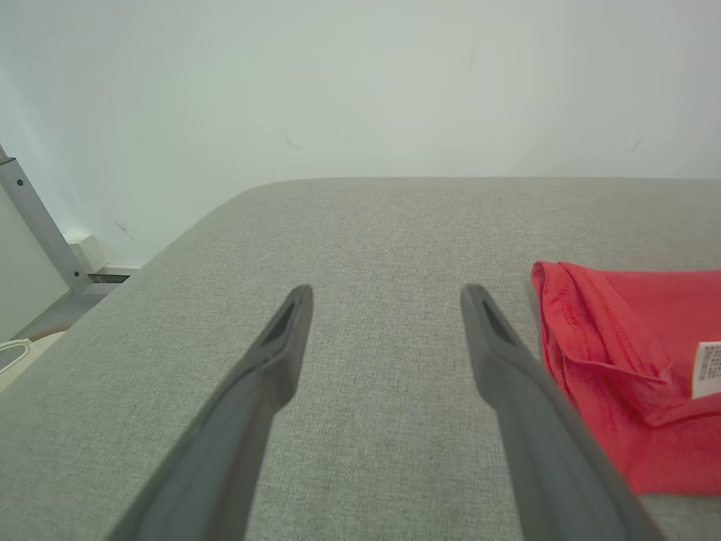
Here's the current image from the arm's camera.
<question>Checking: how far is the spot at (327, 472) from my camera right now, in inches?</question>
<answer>Close to 7.1 in.</answer>
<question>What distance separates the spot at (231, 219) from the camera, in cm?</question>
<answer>About 44.0 cm from the camera.</answer>
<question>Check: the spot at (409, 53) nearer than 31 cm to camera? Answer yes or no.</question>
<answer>No</answer>
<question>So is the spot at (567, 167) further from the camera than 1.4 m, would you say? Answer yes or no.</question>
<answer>No</answer>
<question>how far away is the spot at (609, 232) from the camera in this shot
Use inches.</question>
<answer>Close to 11.6 in.</answer>
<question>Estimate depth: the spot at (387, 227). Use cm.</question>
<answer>Somewhere near 35.3 cm.</answer>
